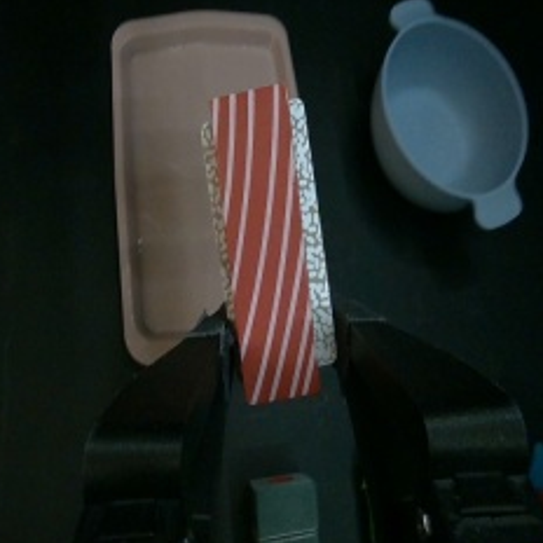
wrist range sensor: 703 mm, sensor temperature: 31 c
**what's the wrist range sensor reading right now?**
the wrist range sensor reads 703 mm.

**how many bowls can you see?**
there's one bowl.

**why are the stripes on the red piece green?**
they aren't green, the stripes are white.

**What's the distance to pixel (420, 303) from the camera position? Give it in centimetres. A rough figure will do.**
30 centimeters.

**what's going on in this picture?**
a gripper is holding a red and white striped piece with a speckled layer under it, above a dark surface with a pinkish-tan tray and a blue-grey two-handled bowl.

